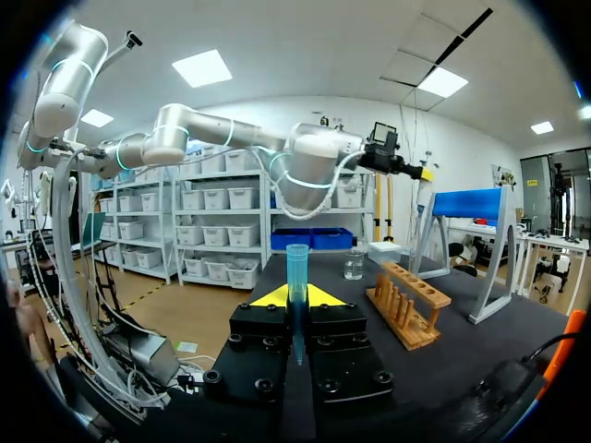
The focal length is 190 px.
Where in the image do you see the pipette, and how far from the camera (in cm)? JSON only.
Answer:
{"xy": [425, 197], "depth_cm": 42.4}

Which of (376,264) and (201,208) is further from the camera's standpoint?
(201,208)

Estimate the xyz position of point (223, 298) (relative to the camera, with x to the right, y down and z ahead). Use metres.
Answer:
(-0.828, 0.904, 1.864)

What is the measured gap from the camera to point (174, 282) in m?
2.106

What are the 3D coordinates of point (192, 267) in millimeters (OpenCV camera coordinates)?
(-1330, 647, 2108)

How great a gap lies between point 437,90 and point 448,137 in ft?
3.437

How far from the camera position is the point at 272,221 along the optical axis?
7.724 ft

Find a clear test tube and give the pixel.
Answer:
(297, 263)

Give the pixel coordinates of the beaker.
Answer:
(354, 265)

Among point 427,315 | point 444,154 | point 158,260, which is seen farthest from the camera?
point 444,154

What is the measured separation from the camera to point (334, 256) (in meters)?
0.869

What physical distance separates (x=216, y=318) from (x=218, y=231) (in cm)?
96.4

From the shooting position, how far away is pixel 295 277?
11.7 centimetres

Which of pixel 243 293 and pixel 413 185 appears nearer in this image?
pixel 243 293

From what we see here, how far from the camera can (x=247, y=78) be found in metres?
2.002

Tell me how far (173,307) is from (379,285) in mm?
1980

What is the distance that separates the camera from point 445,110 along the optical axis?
2267 mm

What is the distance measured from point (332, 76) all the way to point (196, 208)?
2355 millimetres

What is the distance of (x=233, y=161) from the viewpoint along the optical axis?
2.023 m

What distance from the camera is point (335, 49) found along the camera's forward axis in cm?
147.5
